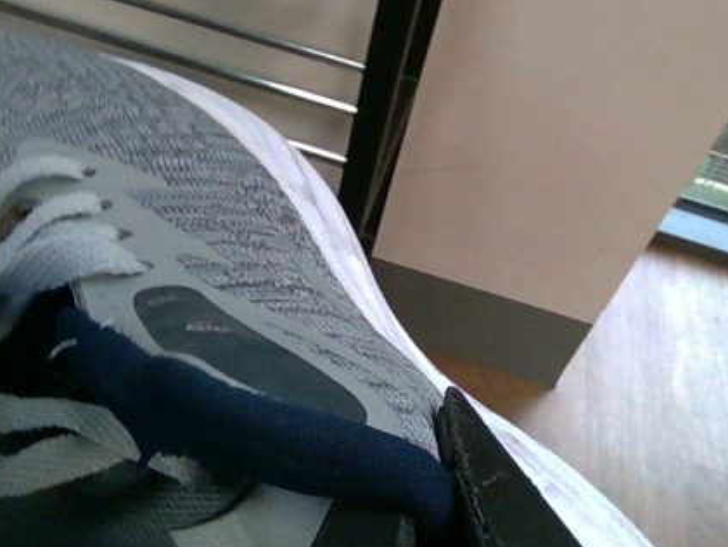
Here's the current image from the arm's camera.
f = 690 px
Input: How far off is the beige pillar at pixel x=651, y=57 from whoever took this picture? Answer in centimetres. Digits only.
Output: 48.3
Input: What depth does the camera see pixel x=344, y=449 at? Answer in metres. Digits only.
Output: 0.073
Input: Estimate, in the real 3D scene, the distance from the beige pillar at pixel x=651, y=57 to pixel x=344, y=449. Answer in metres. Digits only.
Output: 0.490
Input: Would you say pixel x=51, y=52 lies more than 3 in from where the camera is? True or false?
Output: True.
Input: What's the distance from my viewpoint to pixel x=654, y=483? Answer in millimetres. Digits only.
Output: 736
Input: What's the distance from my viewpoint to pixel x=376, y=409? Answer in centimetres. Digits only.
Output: 8.4
